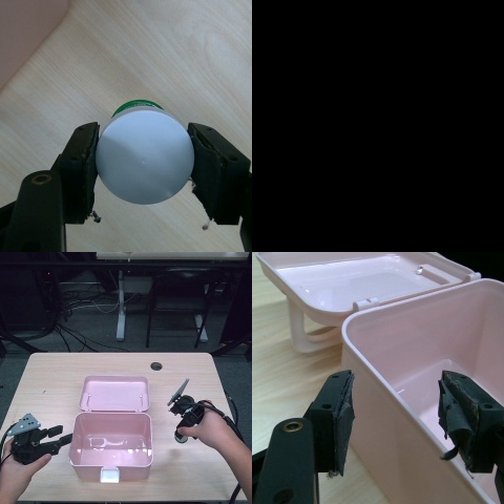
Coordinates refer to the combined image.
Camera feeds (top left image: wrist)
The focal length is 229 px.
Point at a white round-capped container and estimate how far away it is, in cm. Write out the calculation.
Location: (144, 158)
Edge pixels: (106, 128), (183, 185)
Apparent span = sqrt((183 - 106)^2 + (185 - 128)^2) = 96 px
True span: about 3.6 cm
Depth = focal length * true span / apparent span = 229 * 3.6 / 96 = 8.6 cm
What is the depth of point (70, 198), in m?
0.07
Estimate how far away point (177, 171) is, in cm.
8.4
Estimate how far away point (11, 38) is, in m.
0.14
